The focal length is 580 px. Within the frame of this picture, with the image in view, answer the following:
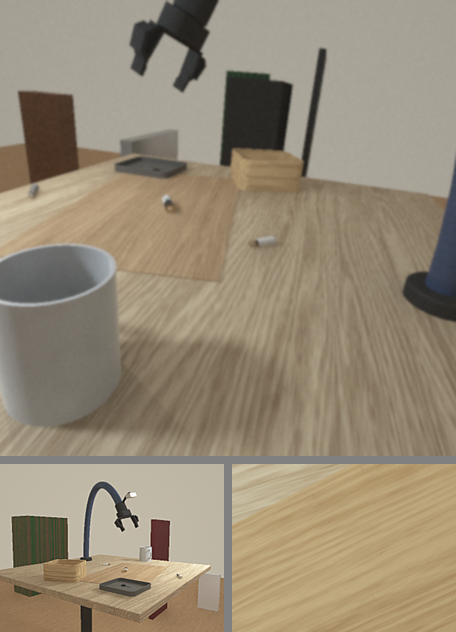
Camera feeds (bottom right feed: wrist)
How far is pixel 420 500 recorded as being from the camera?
418 millimetres

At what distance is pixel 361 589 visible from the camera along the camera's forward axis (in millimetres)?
419

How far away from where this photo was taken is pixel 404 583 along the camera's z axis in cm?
41.2

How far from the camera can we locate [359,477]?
433 millimetres
